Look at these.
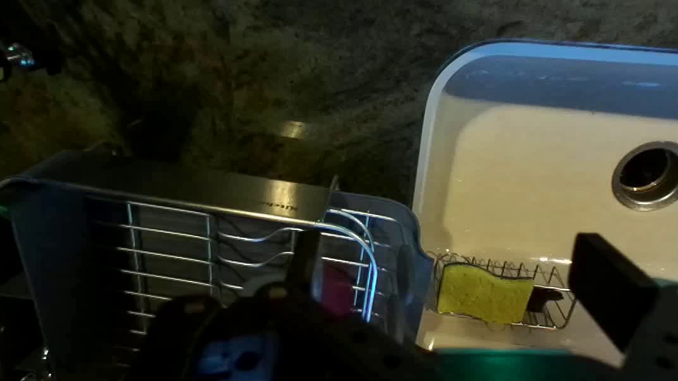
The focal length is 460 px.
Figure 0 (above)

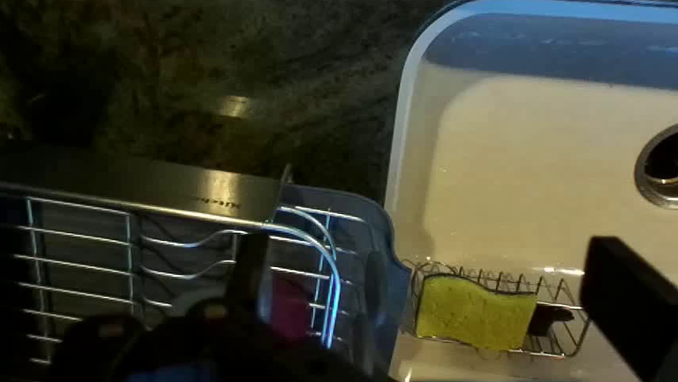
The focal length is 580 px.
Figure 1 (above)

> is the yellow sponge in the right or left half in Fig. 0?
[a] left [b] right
b
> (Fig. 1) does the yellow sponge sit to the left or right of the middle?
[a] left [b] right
b
